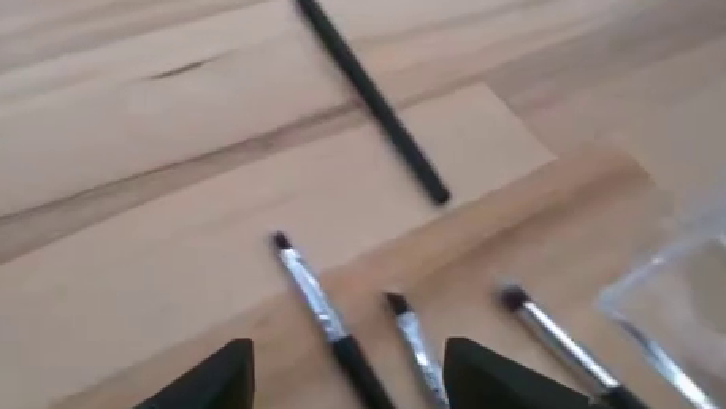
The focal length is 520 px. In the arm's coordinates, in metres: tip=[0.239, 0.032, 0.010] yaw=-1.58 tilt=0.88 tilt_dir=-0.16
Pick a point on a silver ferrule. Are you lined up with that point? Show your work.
Silver ferrule: pixel (328, 321)
Spot straight below the gripper: (330, 399)
Error right in the image ≈ 0.000 m
Error up in the image ≈ 0.022 m
Image right, in the arm's axes = (cos(yaw), sin(yaw)) = (cos(-1.58), sin(-1.58)) = (-0.009, -1.000)
Image up, in the arm's axes = (-sin(yaw), cos(yaw)) = (1.000, -0.009)
Move = error right × image right + error up × image up = 0.000 × (-0.009, -1.000) + 0.022 × (1.000, -0.009) = (0.022, 0.000) m
Target = tip + move = (0.239, 0.032) + (0.022, 0.000) = (0.261, 0.032) m
Distance to move = √(0.022² + 0.000²) = 0.022 m
Lined up (within 0.02 m)? 0.022 ≥ 0.02, so no
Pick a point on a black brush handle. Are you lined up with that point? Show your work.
Black brush handle: pixel (409, 152)
Spot straight below the gripper: (330, 399)
Error right in the image ≈ 0.027 m
Error up in the image ≈ 0.082 m
Image right, in the arm's axes = (cos(yaw), sin(yaw)) = (cos(-1.58), sin(-1.58)) = (-0.009, -1.000)
Image up, in the arm's axes = (-sin(yaw), cos(yaw)) = (1.000, -0.009)
Move = error right × image right + error up × image up = 0.027 × (-0.009, -1.000) + 0.082 × (1.000, -0.009) = (0.082, -0.028) m
Target = tip + move = (0.239, 0.032) + (0.082, -0.028) = (0.321, 0.004) m
Distance to move = √(0.082² + (-0.028)²) = 0.087 m
Lined up (within 0.02 m)? 0.087 ≥ 0.02, so no
